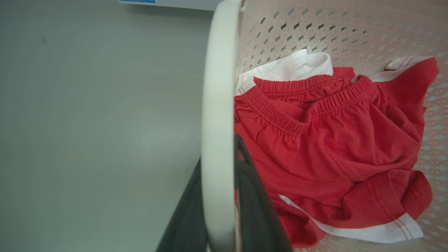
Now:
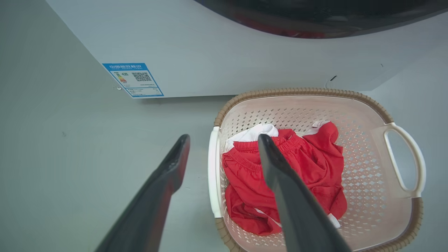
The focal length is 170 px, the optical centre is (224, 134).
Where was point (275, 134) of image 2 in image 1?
[330, 72]
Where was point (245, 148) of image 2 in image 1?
[272, 93]
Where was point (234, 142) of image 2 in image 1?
[255, 80]
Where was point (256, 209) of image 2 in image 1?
[281, 196]
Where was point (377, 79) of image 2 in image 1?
out of view
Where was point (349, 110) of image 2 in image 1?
out of view
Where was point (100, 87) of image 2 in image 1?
out of view
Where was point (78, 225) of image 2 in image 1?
out of view
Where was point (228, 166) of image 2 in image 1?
[241, 120]
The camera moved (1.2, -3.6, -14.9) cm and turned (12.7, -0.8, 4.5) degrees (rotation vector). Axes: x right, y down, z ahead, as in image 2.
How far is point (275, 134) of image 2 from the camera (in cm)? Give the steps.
Same point in image 1: (330, 72)
Lens distortion: small
Corrected for the turn = (330, 72) rotated by (-12.7, 0.8, -4.5) degrees = (324, 104)
Parallax in x = 324 − 275 = 49 px
Pixels from centre = 324 − 224 = 100 px
Depth = (focal length × move right − pixels from centre × move ahead) / parallax = (170 × 1.2 − 100 × (-14.9)) / 49 = (204 − (-1490)) / 49 = 1694 / 49 = 34.6 cm
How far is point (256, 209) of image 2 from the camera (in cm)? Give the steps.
Same point in image 1: (281, 196)
Lens distortion: small
Corrected for the turn = (281, 196) rotated by (-12.7, 0.8, -4.5) degrees = (297, 238)
Parallax in x = 297 − 256 = 41 px
Pixels from centre = 297 − 224 = 73 px
Depth = (focal length × move right − pixels from centre × move ahead) / parallax = (170 × 1.2 − 73 × (-14.9)) / 41 = (204 − (-1087.7)) / 41 = 1291.7 / 41 = 31.5 cm
